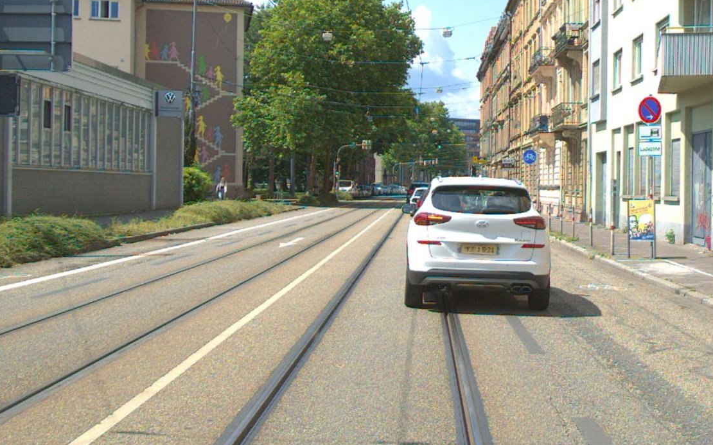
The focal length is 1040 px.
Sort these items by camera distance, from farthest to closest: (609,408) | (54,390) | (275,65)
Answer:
1. (275,65)
2. (54,390)
3. (609,408)

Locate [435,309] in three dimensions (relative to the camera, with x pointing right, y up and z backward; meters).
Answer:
(1.00, -1.04, -13.13)

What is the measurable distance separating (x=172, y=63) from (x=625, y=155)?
48.4m

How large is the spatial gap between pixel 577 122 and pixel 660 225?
56.0ft

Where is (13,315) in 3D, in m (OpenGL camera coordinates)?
(-3.81, -0.99, -12.06)

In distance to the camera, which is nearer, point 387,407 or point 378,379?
point 387,407

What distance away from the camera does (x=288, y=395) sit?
7606 millimetres

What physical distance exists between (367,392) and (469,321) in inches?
167

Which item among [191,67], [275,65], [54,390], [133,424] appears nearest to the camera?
[133,424]

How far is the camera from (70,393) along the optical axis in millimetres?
7689

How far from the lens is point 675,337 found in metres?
10.8

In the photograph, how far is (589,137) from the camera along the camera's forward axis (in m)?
42.5

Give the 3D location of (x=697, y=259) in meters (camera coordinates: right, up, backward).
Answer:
(7.35, -0.76, -21.84)

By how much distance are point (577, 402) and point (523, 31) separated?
66734 millimetres

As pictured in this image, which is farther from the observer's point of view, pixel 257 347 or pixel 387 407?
pixel 257 347

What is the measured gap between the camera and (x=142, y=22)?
7696cm

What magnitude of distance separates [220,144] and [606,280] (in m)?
62.4

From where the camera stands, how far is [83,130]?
40.9 metres

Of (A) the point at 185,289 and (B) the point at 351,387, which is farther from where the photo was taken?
(A) the point at 185,289

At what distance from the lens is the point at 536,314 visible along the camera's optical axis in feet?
41.3

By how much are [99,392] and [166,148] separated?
154 feet

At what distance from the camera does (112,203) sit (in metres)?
44.8

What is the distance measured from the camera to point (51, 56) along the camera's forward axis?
28.6m
